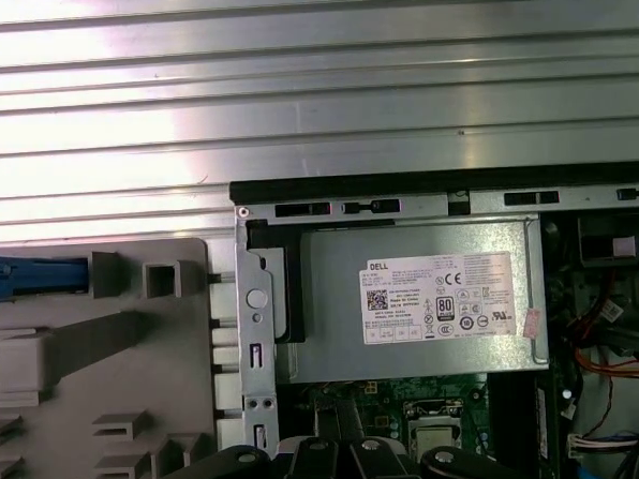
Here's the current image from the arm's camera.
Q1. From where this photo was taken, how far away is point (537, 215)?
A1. 0.216 m.

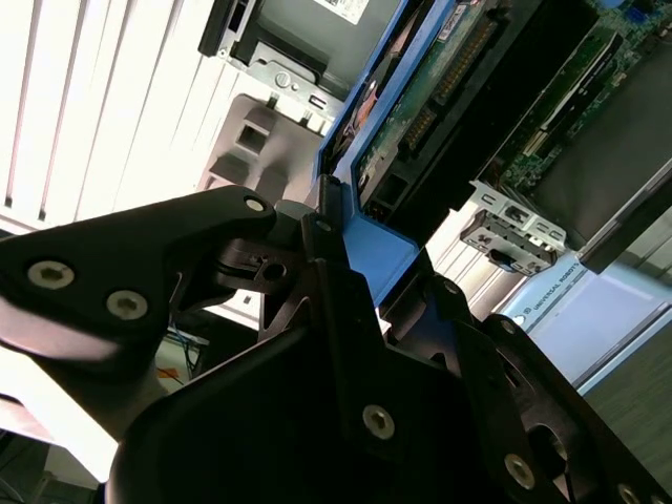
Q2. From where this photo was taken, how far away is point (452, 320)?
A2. 0.105 m.

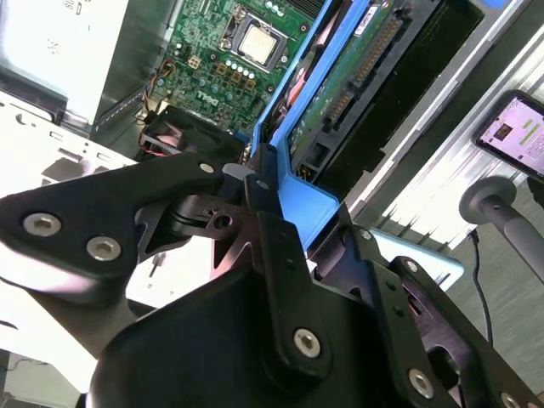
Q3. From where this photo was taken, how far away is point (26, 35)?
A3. 0.240 m.

